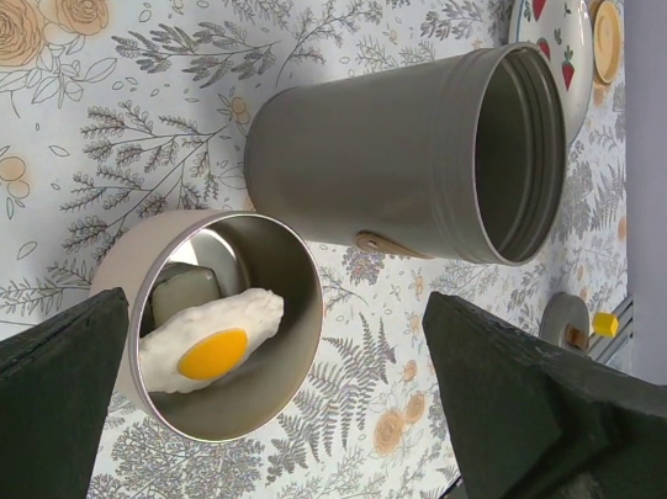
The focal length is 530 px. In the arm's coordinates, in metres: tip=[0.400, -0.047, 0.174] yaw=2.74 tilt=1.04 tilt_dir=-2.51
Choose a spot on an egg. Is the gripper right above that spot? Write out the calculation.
Egg: pixel (201, 345)
Going straight down, the gripper lands at: (73, 267)
Gap right in the image: about 0.047 m
Gap up in the image: about -0.039 m
Image right, in the arm's axes = (cos(yaw), sin(yaw)) = (cos(2.74), sin(2.74)) = (-0.920, 0.391)
Image up, in the arm's axes = (-sin(yaw), cos(yaw)) = (-0.391, -0.920)
Move = gap right * image right + gap up * image up = 0.047 * (-0.920, 0.391) + (-0.039) * (-0.391, -0.920) = (-0.028, 0.054) m
Target = tip + move = (0.400, -0.047) + (-0.028, 0.054) = (0.372, 0.007) m
Length of the move = sqrt((-0.028)^2 + 0.054^2) = 0.061 m
Lined up (within 0.02 m)? 0.061 >= 0.02, so no
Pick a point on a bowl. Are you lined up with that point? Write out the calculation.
Bowl: pixel (238, 242)
Going straight down, the gripper lands at: (73, 267)
Gap right in the image: about 0.092 m
Gap up in the image: about 0.011 m
Image right, in the arm's axes = (cos(yaw), sin(yaw)) = (cos(2.74), sin(2.74)) = (-0.920, 0.391)
Image up, in the arm's axes = (-sin(yaw), cos(yaw)) = (-0.391, -0.920)
Move = gap right * image right + gap up * image up = 0.092 * (-0.920, 0.391) + 0.011 * (-0.391, -0.920) = (-0.089, 0.026) m
Target = tip + move = (0.400, -0.047) + (-0.089, 0.026) = (0.311, -0.021) m
Length of the move = sqrt((-0.089)^2 + 0.026^2) = 0.093 m
Lined up (within 0.02 m)? 0.093 >= 0.02, so no
